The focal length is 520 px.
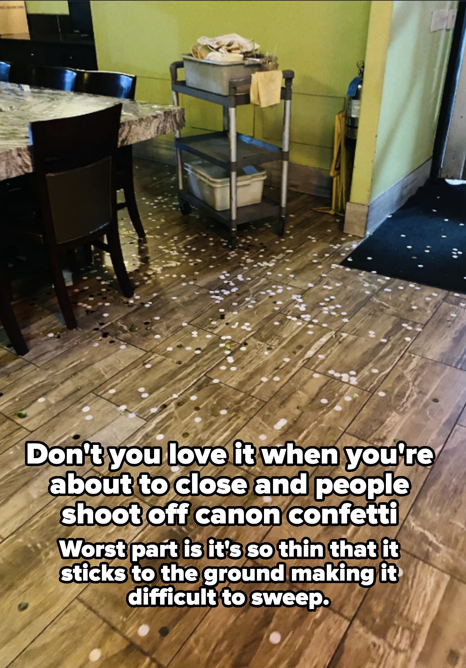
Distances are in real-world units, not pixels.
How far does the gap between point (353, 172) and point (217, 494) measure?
6.92 ft

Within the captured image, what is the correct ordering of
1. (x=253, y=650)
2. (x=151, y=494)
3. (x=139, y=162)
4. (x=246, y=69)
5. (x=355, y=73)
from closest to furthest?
(x=253, y=650)
(x=151, y=494)
(x=246, y=69)
(x=355, y=73)
(x=139, y=162)

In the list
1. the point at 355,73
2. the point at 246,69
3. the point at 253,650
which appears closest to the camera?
the point at 253,650

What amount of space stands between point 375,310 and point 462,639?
4.73ft

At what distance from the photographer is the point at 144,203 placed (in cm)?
353

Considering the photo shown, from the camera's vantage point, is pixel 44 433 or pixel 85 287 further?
pixel 85 287

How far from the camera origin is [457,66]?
10.8 ft

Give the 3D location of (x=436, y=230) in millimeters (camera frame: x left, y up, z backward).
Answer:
(-1197, 611, -3086)

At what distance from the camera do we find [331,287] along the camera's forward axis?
2.56 m

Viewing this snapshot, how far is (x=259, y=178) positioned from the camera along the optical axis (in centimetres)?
294

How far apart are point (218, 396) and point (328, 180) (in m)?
2.22

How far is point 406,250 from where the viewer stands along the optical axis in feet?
9.45

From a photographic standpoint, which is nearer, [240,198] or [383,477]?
[383,477]

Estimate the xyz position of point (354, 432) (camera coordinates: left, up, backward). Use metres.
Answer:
(-0.40, -0.32, -1.71)

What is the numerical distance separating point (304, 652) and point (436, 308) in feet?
5.45

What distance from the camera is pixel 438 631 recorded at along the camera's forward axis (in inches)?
46.7

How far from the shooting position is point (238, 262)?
2.81 m

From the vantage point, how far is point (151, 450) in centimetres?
166

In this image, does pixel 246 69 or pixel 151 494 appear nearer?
pixel 151 494

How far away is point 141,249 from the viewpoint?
2939 mm

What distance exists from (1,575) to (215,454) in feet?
2.15

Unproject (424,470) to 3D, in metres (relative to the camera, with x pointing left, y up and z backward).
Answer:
(-0.58, -0.41, -1.58)

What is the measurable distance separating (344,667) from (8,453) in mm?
1129
